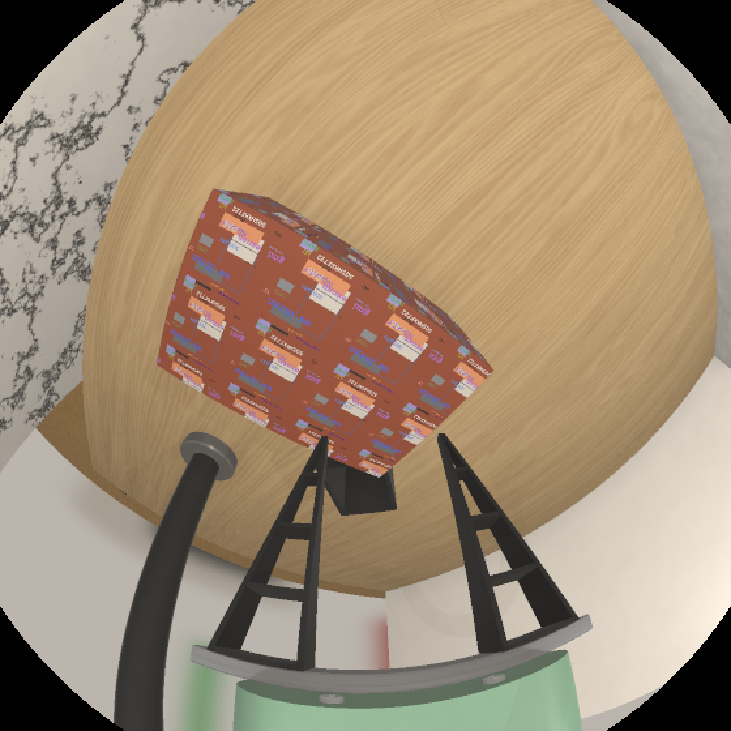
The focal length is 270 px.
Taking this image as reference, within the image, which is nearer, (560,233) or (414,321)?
(414,321)

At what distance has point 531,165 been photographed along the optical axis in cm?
17.0

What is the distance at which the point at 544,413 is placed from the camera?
1.048 ft

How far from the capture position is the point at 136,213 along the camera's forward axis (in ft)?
0.58

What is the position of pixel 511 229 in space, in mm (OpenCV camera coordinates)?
(134, -125, 204)

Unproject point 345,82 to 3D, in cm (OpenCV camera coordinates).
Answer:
(-1.7, -23.3, 13.7)

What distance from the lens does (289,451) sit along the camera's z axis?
0.34 meters

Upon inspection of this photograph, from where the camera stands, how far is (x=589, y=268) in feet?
0.71

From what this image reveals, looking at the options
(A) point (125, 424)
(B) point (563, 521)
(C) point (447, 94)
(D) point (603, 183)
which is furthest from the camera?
(B) point (563, 521)

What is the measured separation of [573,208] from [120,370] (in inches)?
22.93

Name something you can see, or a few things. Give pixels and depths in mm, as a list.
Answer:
- box (312, 336): 151 mm

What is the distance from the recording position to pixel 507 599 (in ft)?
1.53

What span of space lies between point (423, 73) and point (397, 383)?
0.26 m

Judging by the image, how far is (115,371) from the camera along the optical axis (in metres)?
0.27

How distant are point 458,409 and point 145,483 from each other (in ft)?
2.07

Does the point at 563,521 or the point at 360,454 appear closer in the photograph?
the point at 360,454

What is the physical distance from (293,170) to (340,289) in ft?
0.45

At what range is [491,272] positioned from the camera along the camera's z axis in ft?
0.74
